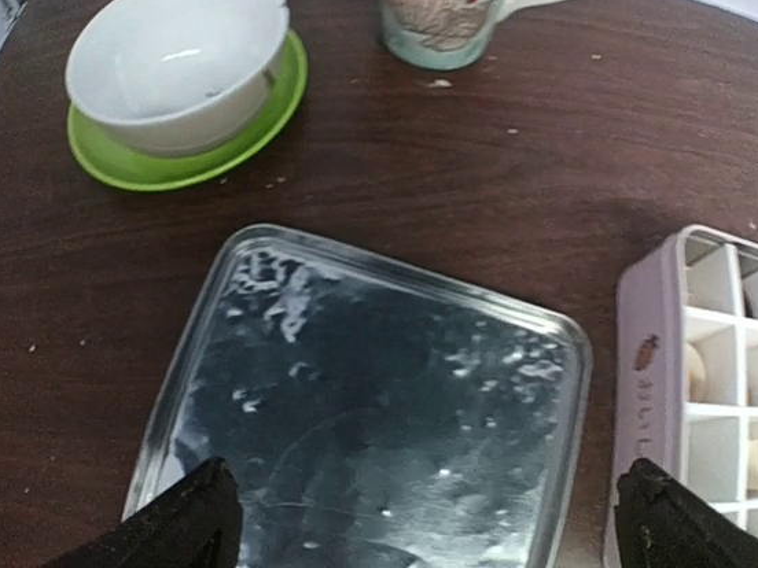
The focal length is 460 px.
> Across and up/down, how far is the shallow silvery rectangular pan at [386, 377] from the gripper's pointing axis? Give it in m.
0.019 meters to the left, 0.051 meters down
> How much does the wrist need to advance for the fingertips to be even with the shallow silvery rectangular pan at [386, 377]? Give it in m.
0.102 meters
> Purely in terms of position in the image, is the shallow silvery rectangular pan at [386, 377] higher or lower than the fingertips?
higher
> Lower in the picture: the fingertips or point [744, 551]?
point [744, 551]
